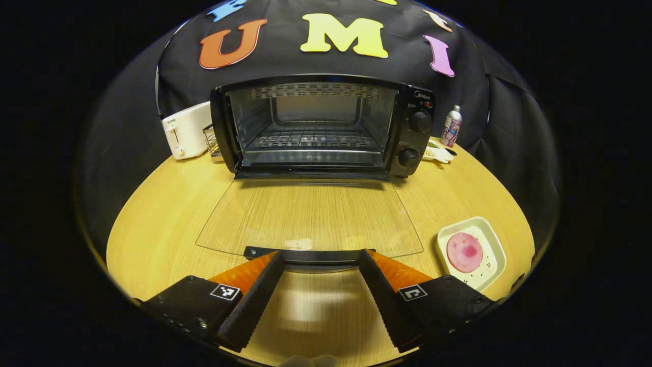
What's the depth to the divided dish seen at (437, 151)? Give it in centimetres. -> approx. 36.7 cm
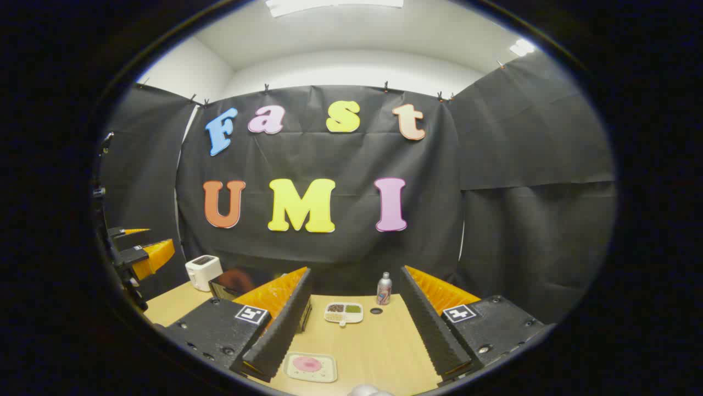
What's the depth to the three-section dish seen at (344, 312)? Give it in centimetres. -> approx. 60.3 cm
